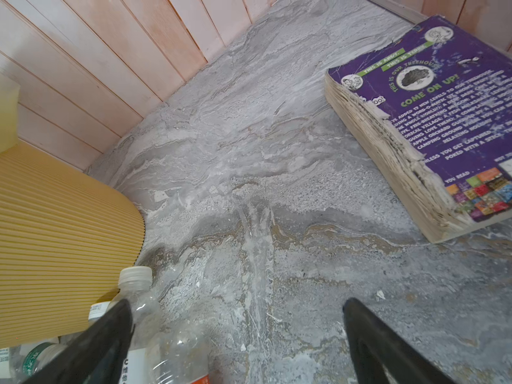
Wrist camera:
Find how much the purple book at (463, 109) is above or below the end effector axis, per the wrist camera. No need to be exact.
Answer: Up 6 centimeters
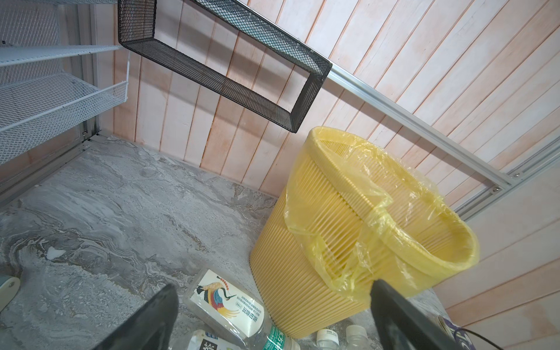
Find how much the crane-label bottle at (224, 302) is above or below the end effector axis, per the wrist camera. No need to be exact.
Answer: Down 21 centimeters
